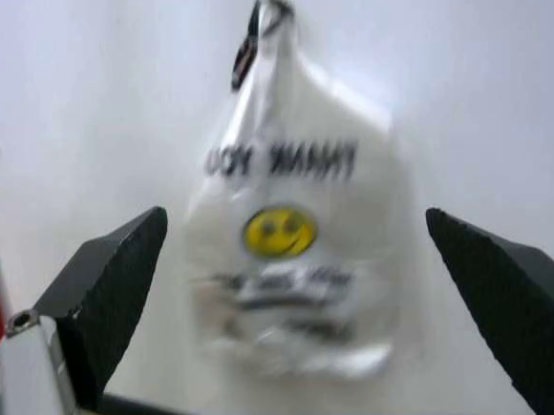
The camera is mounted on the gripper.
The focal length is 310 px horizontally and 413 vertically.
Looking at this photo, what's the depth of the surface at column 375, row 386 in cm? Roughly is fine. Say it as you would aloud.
fifty centimetres
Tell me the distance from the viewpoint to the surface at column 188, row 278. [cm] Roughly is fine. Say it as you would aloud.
fifty-one centimetres
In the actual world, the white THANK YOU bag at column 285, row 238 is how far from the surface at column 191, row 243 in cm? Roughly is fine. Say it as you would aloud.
fifteen centimetres
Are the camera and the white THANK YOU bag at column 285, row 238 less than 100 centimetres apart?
yes
